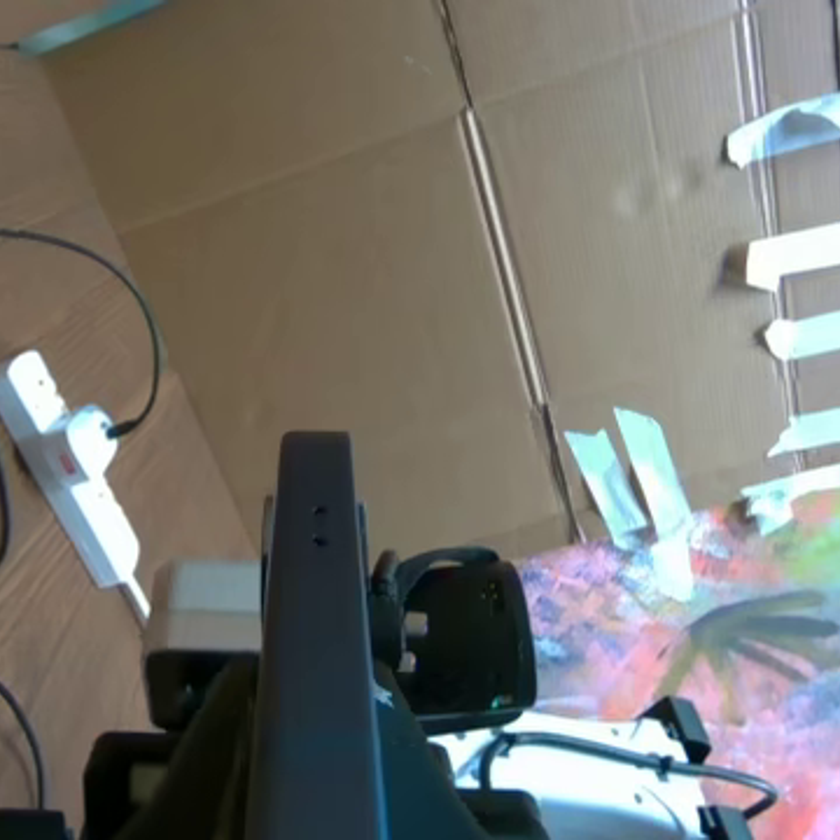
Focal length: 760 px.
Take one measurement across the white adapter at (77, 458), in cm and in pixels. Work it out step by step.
Physical span ≈ 20.5 cm
Edge pixels: (18, 355), (136, 561)
Span in the image = √((136 − 18)² + (561 − 355)²) = 237 px
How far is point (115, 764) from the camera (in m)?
0.208
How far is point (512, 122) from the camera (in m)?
0.859
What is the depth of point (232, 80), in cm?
85.3
